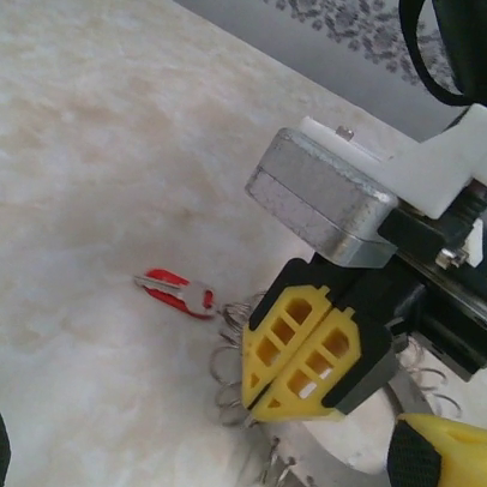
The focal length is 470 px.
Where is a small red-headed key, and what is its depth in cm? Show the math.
Position in the image: (186, 295)
Edges: (145, 274), (214, 308)
Size in pixels = √((214 − 145)² + (308 − 274)²) = 77 px
Real size ≈ 4.7 cm
Depth = focal length × real size ÷ size in pixels = 470 × 4.7 ÷ 77 = 28.7 cm
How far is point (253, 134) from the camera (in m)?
0.466
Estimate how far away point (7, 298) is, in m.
0.251
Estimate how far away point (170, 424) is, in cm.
23.4
